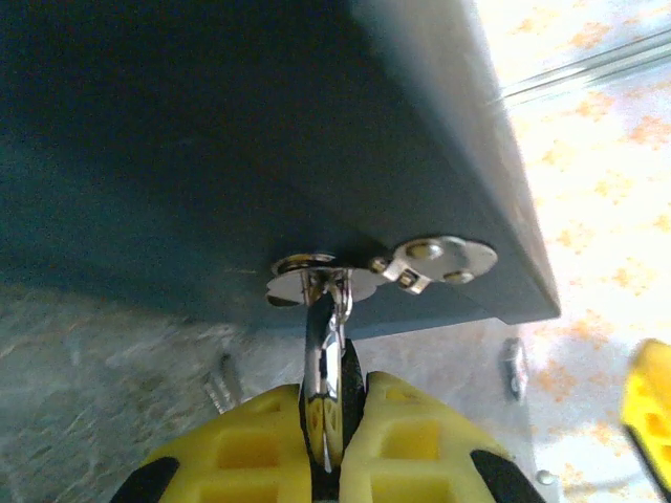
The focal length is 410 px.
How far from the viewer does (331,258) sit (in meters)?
0.076

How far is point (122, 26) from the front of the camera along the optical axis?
0.034m

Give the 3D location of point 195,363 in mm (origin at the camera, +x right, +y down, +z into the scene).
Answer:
(-36, 30, 110)

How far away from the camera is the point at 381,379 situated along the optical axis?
0.087 meters

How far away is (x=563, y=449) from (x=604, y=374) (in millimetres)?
121

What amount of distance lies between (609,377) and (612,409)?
0.042 metres

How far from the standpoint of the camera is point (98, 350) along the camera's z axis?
89 mm

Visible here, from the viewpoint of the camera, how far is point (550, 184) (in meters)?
0.679

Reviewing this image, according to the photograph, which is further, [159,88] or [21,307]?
[21,307]

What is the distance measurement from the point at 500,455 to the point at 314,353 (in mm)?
33

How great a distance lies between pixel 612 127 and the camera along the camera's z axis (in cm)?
64.7

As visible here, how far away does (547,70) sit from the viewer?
68.8 centimetres

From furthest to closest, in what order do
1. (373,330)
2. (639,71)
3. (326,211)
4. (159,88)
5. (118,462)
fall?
(639,71)
(373,330)
(118,462)
(326,211)
(159,88)

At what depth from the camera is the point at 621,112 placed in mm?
645

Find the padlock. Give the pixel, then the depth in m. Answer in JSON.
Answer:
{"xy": [324, 341], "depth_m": 0.071}

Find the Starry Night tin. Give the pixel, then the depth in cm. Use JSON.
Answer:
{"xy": [210, 136], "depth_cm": 4.5}

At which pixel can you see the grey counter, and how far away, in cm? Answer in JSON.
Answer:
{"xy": [105, 367], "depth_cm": 9.0}

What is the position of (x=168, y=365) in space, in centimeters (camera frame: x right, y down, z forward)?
(-4.1, 2.8, 10.3)

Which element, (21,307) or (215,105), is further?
(21,307)

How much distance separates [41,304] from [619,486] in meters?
0.706

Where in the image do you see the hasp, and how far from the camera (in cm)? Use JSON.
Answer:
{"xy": [315, 281], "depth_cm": 7.7}
